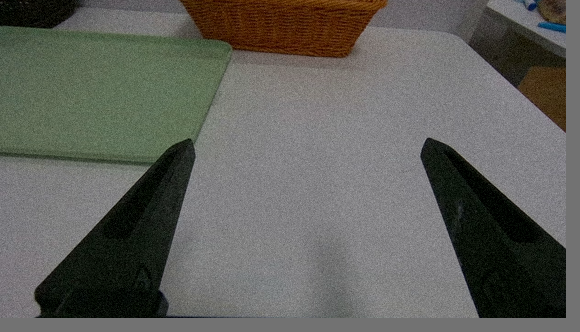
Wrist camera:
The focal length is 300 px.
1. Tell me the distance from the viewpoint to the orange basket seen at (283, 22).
0.405 meters
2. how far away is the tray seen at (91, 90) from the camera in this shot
0.343 meters
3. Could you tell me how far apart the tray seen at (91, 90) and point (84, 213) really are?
0.188 meters
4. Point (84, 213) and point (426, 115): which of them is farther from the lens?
point (426, 115)
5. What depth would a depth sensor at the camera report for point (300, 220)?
0.225 meters
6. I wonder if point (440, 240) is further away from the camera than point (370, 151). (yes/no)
no
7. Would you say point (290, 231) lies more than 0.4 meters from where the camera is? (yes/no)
no
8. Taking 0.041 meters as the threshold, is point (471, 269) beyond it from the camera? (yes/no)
yes
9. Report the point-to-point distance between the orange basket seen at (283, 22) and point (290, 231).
0.305 meters
